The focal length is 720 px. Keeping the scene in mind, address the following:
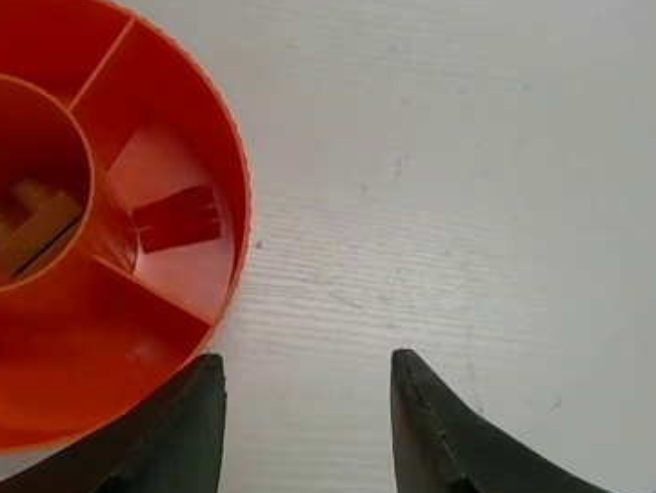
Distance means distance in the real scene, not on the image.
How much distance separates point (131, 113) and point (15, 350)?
4.01 inches

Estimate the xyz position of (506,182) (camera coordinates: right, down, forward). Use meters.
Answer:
(0.085, -0.030, 0.345)

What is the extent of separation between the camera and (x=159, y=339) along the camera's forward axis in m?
0.28

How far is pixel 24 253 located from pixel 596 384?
0.829ft

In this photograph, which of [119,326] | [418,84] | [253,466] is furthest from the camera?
[418,84]

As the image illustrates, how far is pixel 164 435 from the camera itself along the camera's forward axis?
0.10m

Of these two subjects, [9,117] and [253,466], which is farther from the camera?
[253,466]

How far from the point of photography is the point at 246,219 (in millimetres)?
235

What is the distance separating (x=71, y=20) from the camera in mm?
242

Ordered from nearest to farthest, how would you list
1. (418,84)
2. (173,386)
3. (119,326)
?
(173,386) < (119,326) < (418,84)

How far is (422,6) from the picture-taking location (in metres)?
0.36

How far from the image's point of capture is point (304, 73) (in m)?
0.34

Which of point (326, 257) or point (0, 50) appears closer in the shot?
point (0, 50)

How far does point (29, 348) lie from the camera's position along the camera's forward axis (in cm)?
27.8

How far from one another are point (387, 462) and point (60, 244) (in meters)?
0.17

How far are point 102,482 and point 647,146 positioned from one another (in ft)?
1.13

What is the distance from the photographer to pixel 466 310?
1.080 feet

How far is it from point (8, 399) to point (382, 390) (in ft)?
0.50

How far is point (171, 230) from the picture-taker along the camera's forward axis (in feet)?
0.96

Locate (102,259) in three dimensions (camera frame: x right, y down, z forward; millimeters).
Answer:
(-69, 4, 221)

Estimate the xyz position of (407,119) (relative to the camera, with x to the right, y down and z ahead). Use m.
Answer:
(0.038, -0.060, 0.344)

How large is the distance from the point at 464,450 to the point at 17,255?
0.577 ft

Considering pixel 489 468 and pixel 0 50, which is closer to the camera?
pixel 489 468
